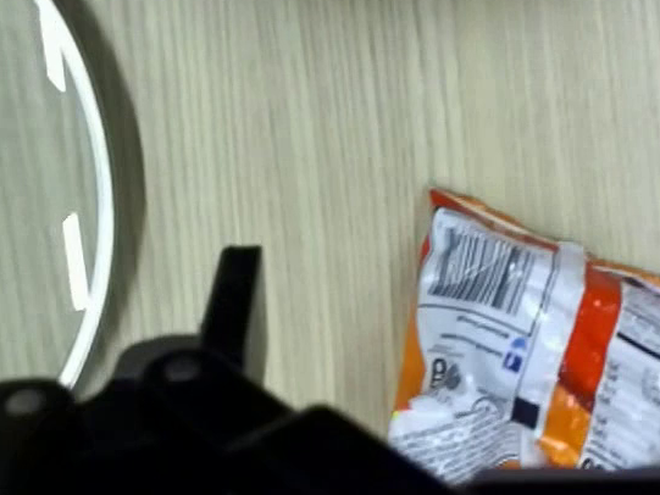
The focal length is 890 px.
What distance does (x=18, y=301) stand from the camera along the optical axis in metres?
0.332

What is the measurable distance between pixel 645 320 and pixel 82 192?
199mm

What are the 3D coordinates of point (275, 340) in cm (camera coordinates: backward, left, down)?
(-32.8, 2.0, 3.4)

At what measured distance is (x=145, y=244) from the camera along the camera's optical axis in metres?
0.324

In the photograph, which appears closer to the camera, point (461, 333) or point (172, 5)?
point (461, 333)

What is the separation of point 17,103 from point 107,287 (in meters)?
0.073

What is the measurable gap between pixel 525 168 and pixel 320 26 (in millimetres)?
87

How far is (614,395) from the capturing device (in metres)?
0.277

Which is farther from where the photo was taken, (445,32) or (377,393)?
(377,393)

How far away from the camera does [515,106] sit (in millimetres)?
303

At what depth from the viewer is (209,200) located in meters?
0.319

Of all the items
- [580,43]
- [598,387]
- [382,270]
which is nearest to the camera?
[598,387]

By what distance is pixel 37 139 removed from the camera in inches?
12.53

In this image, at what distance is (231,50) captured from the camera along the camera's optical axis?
12.07 inches

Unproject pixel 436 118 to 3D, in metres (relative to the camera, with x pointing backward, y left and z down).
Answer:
(-0.306, -0.037, -0.045)

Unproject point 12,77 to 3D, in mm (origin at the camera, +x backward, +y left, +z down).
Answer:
(-314, 113, -61)

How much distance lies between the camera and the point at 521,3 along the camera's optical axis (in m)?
0.296

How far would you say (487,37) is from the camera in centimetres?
29.9

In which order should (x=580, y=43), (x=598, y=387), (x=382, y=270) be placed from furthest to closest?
1. (x=382, y=270)
2. (x=580, y=43)
3. (x=598, y=387)

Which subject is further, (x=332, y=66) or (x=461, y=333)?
(x=332, y=66)

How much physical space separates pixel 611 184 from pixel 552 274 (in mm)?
44

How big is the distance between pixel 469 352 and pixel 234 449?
0.614 feet

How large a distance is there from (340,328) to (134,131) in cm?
10.2
